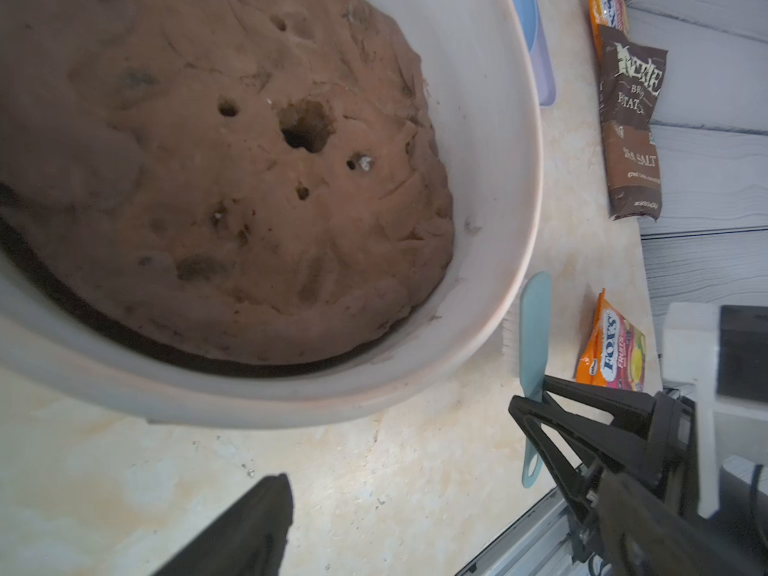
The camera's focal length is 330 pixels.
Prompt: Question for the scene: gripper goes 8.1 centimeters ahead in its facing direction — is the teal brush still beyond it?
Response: yes

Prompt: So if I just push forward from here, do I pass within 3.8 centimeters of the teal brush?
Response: no

